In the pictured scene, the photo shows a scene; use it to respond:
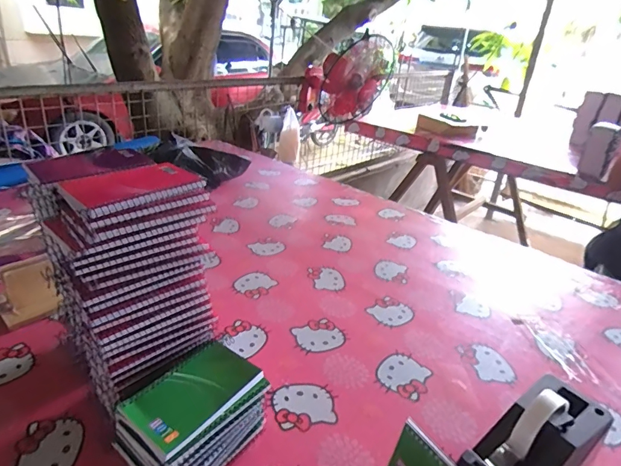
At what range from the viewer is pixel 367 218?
112.7 cm

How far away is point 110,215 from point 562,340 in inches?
29.18

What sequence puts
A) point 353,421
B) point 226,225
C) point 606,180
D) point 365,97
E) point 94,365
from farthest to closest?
1. point 365,97
2. point 606,180
3. point 226,225
4. point 353,421
5. point 94,365

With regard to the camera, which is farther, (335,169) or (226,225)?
(335,169)

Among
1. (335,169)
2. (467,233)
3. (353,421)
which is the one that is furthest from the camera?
(335,169)

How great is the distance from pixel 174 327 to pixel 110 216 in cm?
16.1

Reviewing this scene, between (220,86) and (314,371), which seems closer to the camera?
(314,371)

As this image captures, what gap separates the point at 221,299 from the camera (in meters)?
0.750

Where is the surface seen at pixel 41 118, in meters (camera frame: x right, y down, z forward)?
(-0.862, -0.367, 1.290)

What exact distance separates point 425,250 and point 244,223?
1.453 ft

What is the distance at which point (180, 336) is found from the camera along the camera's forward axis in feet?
1.662

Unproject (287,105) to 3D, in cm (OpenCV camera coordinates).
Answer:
(-11.3, -62.4, 199.1)

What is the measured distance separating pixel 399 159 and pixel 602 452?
8.100ft

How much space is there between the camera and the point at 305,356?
0.645 meters

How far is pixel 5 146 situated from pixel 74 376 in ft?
3.958

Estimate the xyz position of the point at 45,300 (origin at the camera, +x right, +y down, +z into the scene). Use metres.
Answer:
(-0.423, 0.106, 0.658)

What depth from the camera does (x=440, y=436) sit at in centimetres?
54.5

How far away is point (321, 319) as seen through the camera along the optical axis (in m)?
0.725

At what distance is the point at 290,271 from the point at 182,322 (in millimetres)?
369

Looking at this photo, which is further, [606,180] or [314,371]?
[606,180]

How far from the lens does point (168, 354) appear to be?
0.504 m

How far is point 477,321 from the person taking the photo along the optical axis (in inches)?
30.05

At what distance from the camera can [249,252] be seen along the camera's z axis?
3.002 ft
